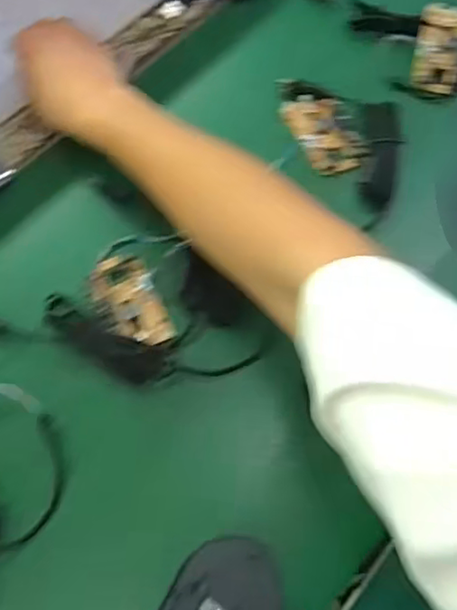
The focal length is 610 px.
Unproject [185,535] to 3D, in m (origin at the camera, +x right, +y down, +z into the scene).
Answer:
(-0.034, 0.179, 0.500)

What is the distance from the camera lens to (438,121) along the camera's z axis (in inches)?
20.54

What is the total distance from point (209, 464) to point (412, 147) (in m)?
0.32

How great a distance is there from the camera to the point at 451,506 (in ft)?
0.76

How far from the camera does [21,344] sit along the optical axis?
0.47 meters

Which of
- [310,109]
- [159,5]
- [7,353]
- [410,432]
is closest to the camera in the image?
[410,432]

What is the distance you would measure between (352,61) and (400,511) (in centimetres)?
43.5

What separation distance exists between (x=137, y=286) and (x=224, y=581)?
211mm

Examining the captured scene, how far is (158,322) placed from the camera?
46.6 cm

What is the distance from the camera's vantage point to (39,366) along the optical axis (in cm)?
47.6

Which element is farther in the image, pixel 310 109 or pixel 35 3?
pixel 35 3

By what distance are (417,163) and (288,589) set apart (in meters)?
0.35

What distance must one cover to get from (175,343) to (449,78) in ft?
1.12

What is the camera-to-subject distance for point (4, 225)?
19.51 inches

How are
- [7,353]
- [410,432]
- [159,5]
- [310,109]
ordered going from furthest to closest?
[159,5], [310,109], [7,353], [410,432]

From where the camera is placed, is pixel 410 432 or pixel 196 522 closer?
pixel 410 432

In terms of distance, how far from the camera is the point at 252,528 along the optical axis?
496mm

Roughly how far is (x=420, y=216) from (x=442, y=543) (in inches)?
12.40

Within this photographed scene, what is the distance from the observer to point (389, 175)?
510mm

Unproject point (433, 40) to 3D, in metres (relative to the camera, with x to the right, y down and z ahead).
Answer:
(0.189, -0.244, 0.537)

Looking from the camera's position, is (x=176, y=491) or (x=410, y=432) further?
(x=176, y=491)

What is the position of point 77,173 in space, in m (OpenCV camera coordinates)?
(-0.130, -0.112, 0.507)

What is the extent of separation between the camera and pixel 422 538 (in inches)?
9.40
